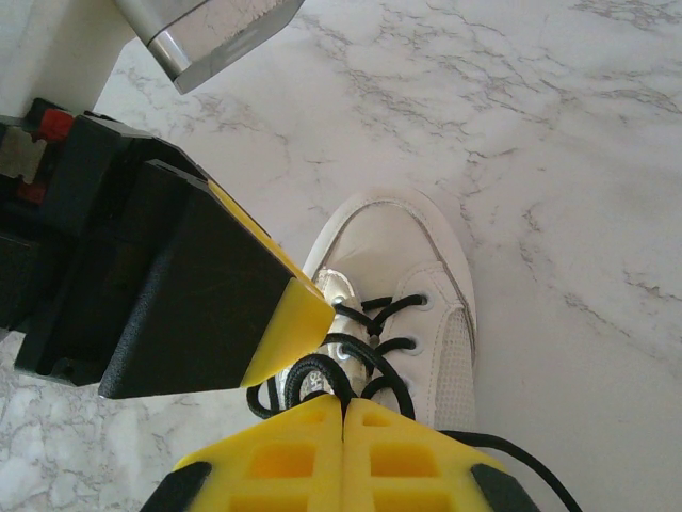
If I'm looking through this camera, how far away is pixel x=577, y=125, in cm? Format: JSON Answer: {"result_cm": 24.6}
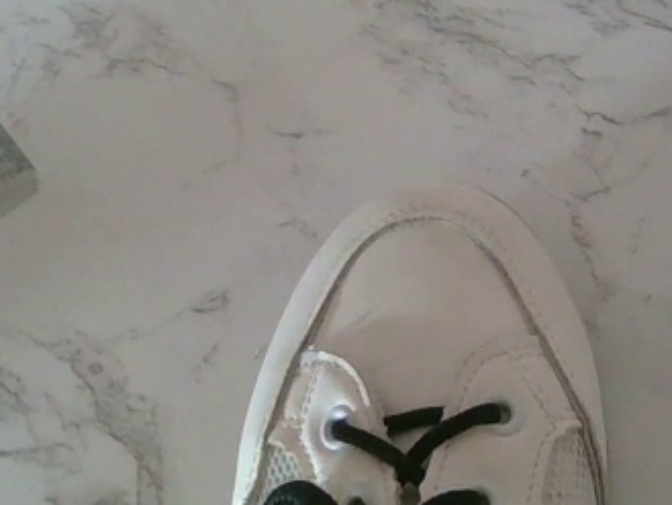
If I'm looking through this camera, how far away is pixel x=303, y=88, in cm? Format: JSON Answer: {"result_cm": 30.7}
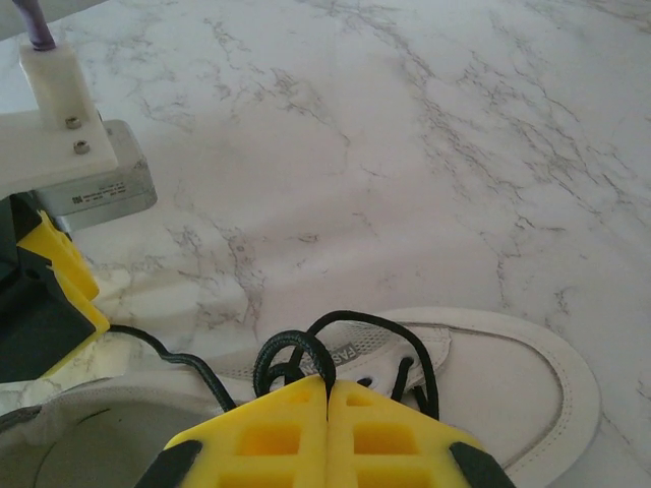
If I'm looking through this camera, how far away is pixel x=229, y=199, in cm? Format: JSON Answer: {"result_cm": 28.5}
